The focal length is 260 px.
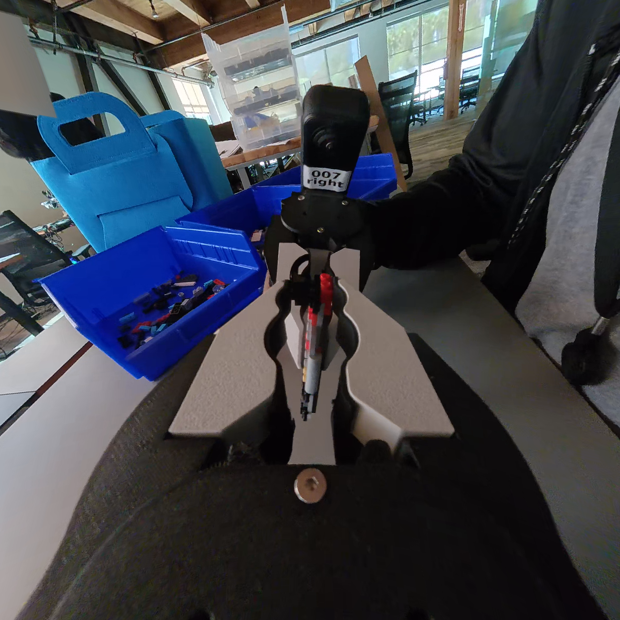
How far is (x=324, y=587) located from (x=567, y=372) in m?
0.263

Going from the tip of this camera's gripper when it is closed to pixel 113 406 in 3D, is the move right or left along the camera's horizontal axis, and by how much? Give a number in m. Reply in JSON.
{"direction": "left", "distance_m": 0.225}

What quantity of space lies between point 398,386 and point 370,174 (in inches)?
26.34

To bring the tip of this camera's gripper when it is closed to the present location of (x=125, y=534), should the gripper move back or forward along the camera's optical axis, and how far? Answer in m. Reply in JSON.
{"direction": "back", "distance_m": 0.108}

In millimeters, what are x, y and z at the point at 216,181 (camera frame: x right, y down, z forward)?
(-225, -311, 629)

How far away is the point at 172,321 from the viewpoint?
1.326 ft

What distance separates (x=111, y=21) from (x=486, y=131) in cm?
713.8

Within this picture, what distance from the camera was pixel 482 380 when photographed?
0.221 meters

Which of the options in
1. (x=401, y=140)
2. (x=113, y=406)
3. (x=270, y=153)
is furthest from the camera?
(x=401, y=140)

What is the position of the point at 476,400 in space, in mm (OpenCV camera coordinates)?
(45, 25, 71)

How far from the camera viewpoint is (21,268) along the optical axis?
1.946 meters

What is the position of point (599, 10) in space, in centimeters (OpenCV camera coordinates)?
(22.8, -23.6, 20.5)

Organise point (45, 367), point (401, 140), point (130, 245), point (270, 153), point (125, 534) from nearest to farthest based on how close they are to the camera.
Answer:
point (125, 534)
point (45, 367)
point (130, 245)
point (270, 153)
point (401, 140)

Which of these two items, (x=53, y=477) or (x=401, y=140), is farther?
(x=401, y=140)

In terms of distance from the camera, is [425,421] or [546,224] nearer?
[425,421]

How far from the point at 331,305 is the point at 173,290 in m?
0.457

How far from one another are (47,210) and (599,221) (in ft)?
17.059

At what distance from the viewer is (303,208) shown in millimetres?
228

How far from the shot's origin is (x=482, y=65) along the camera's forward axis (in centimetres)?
474.7

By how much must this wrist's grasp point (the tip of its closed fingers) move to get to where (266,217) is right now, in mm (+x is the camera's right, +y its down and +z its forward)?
(-108, -213, 495)

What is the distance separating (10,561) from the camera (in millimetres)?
193

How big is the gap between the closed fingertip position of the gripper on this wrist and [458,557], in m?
0.126

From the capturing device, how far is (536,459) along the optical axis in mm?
171

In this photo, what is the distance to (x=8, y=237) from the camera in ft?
5.748

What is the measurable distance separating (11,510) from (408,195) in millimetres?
517

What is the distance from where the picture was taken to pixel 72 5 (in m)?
3.611

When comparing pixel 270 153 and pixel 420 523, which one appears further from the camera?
pixel 270 153
